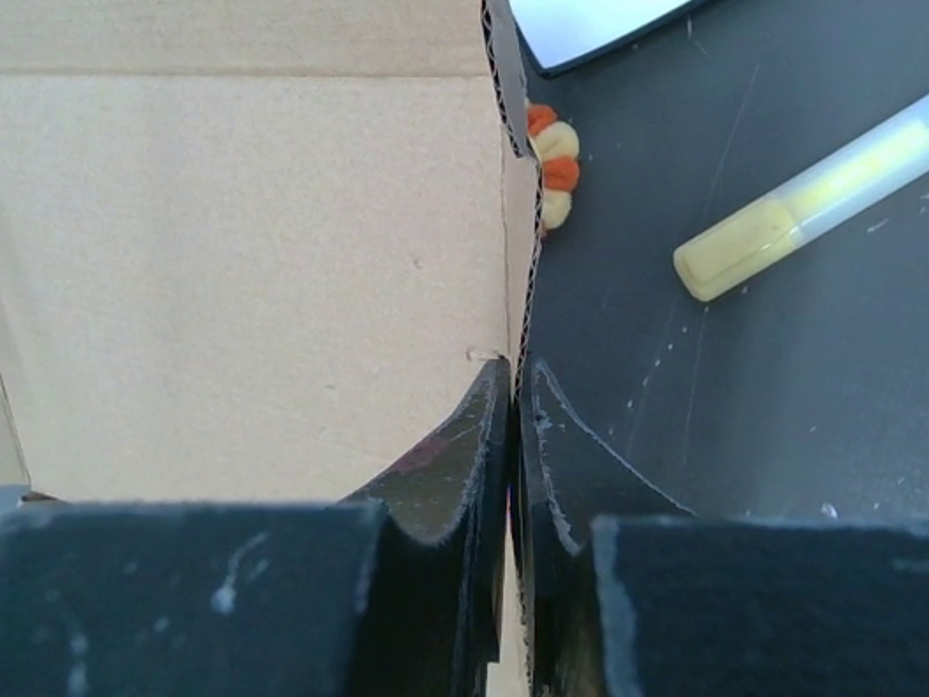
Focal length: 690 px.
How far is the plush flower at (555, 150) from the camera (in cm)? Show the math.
True size ≈ 4.7 cm
Edges: (549, 108), (565, 218)
Size in pixels = √((565 − 549)² + (218 − 108)²) = 111 px
Depth = focal length × true size / size in pixels = 690 × 4.7 / 111 = 29.2 cm
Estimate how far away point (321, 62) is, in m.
0.186
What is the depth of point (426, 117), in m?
0.181
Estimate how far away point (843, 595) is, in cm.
3.1
